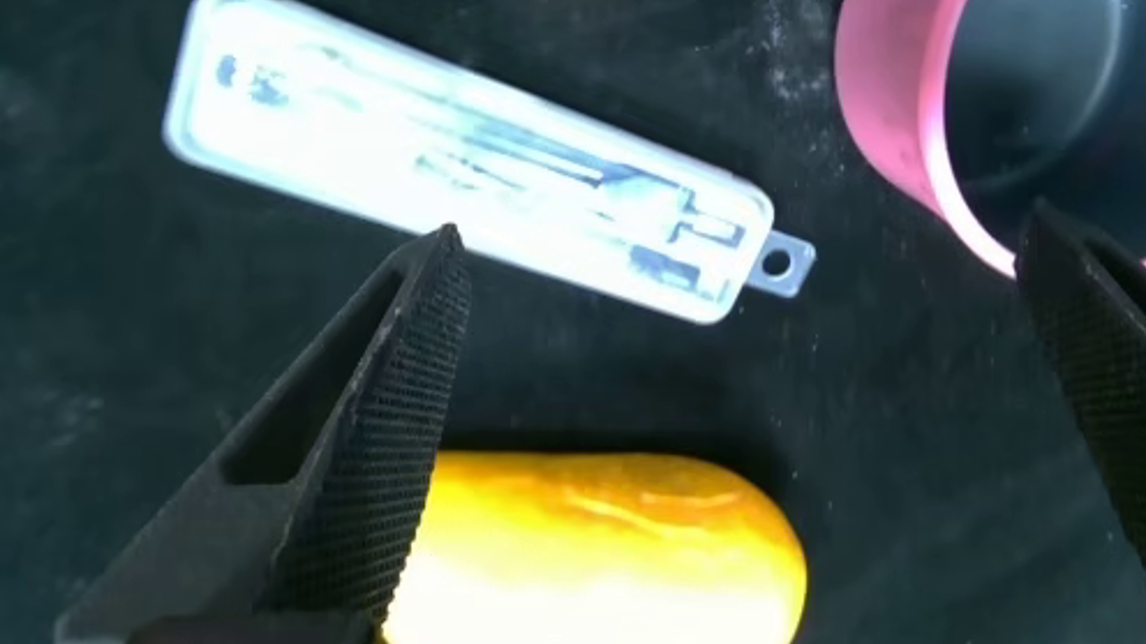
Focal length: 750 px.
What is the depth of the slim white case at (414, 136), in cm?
15.4
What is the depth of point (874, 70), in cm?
14.9
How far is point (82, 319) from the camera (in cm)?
16.4
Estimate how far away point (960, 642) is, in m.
0.27
